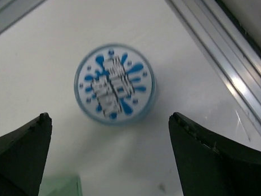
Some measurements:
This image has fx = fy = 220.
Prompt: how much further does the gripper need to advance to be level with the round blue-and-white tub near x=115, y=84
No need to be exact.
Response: roughly 0.03 metres

